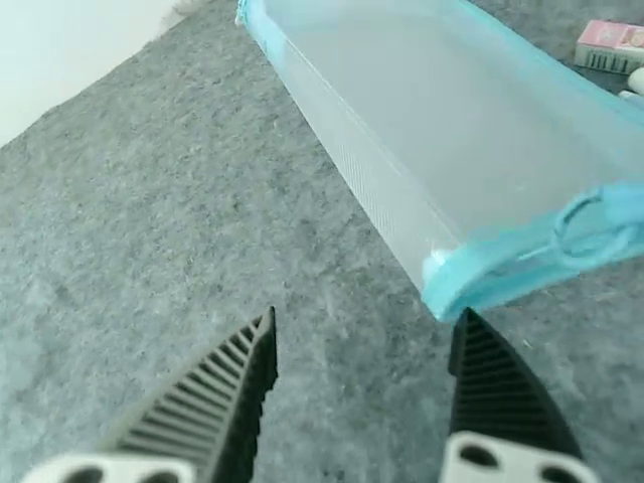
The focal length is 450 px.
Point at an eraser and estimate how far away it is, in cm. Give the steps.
Pixel: (611, 47)
Edge pixels: (607, 71), (614, 23)
Apparent size = sqrt((614 - 607)^2 + (71 - 23)^2) = 49 px
Real size: about 2.1 cm
Depth = focal length * real size / apparent size = 450 * 2.1 / 49 = 19.3 cm
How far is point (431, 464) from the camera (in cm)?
16.7
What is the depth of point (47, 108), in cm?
34.5
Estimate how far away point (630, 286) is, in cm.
16.6
